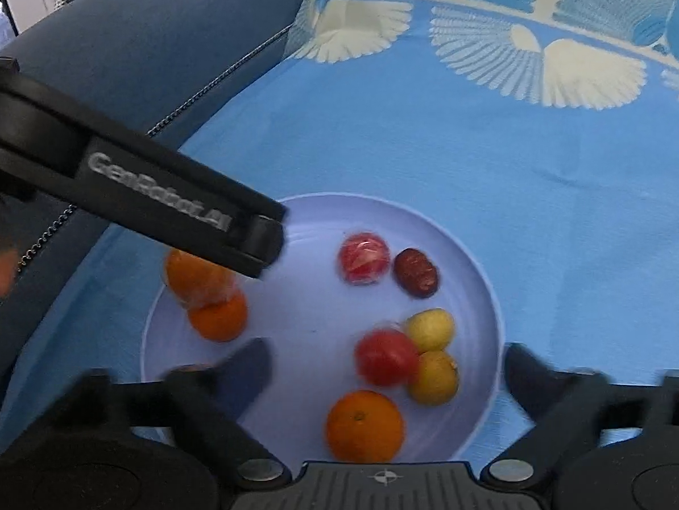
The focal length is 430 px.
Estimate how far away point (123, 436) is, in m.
0.058
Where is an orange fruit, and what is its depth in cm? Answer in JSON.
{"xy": [363, 428], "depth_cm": 17.7}
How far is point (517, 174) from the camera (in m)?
0.326
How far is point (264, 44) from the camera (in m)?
0.442
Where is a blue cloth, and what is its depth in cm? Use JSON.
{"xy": [600, 223], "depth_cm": 28.8}
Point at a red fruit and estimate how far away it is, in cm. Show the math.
Position in the image: (385, 354)
Edge pixels: (356, 364), (417, 349)
Size in pixels = √((417 - 356)² + (364 - 349)²) = 63 px
Physical size ≈ 3.2 cm
Distance from the camera = focal length × physical size / size in pixels = 430 × 3.2 / 63 = 21.8 cm
